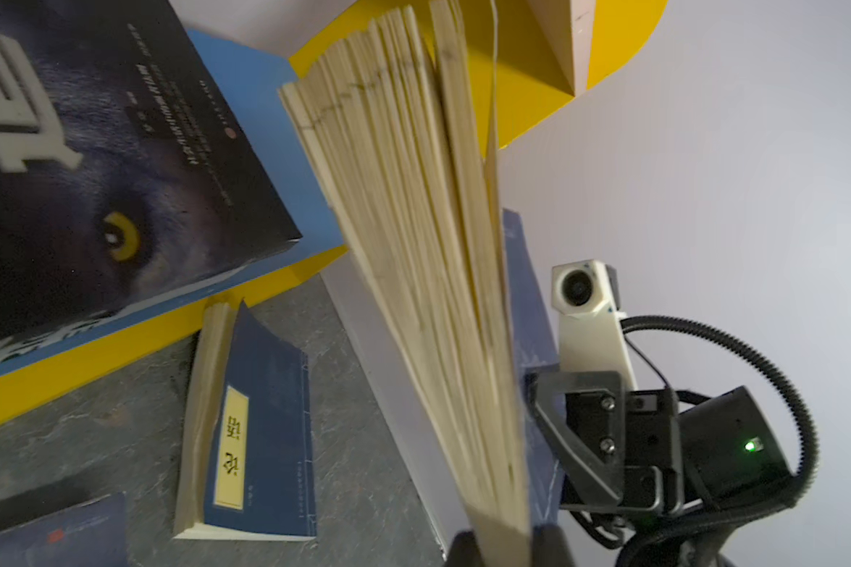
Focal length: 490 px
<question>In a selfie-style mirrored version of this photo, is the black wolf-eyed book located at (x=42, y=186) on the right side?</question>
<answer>yes</answer>
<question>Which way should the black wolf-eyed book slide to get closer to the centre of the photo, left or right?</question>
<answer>right</answer>
